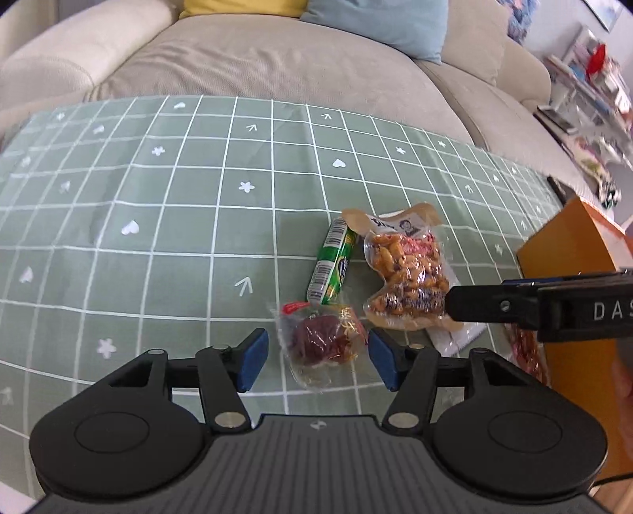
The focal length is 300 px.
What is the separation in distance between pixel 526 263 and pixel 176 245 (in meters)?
0.367

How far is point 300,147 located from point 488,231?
0.244m

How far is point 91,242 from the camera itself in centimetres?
18.3

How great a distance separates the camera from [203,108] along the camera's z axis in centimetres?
30.4

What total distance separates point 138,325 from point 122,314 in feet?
0.049

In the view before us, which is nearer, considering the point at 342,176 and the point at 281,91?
the point at 342,176

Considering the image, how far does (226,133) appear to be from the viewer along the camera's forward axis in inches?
11.27

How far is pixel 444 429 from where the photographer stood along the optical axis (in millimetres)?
54

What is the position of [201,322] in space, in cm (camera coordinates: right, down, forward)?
(-7.6, 3.8, 18.0)

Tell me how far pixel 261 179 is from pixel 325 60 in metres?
0.372

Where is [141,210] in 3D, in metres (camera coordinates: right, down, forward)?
(-0.146, -0.045, 0.211)

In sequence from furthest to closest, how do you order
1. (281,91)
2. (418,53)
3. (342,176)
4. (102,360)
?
(418,53)
(281,91)
(342,176)
(102,360)

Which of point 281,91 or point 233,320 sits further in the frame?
point 281,91

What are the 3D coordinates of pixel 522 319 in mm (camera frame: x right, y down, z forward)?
(81, 22, 95)

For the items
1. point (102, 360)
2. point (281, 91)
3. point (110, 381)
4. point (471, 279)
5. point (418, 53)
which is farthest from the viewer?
point (418, 53)

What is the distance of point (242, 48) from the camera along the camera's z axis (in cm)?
42.2

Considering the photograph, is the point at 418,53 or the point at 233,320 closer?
the point at 233,320

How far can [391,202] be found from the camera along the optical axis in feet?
0.949

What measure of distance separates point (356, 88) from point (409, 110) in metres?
0.101

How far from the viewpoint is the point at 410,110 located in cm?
45.6

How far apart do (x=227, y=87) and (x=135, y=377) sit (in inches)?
16.57

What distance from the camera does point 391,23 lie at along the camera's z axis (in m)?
0.618

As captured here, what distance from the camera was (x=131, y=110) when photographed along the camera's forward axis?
278 millimetres
